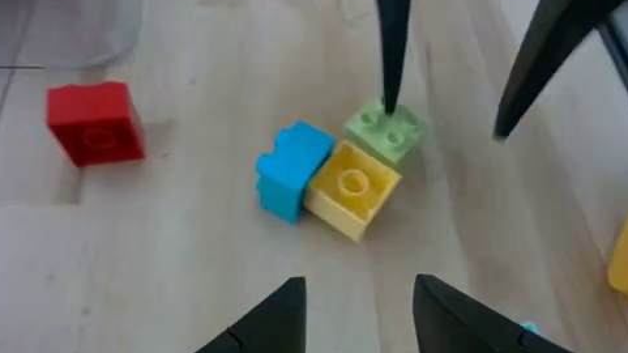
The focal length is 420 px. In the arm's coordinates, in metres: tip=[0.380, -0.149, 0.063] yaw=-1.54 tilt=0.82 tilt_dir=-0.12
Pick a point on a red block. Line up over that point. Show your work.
Red block: at (94, 120)
Where the gripper would land: (321, 344)
Offset right in the picture: about -0.099 m
Offset up in the picture: about 0.082 m
Picture right, in the arm's axes = (cos(yaw), sin(yaw)) = (cos(-1.54), sin(-1.54)) = (0.031, -1.000)
Picture up, in the arm's axes = (-sin(yaw), cos(yaw)) = (1.000, 0.031)
Move = offset right * picture right + offset up * picture up = -0.099 * (0.031, -1.000) + 0.082 * (1.000, 0.031) = (0.079, 0.102) m
Target = tip + move = (0.380, -0.149) + (0.079, 0.102) = (0.459, -0.047) m
Distance to move = sqrt(0.079^2 + 0.102^2) = 0.129 m
Lined up to begin with (within 0.02 m)? 0.129 >= 0.02, so no
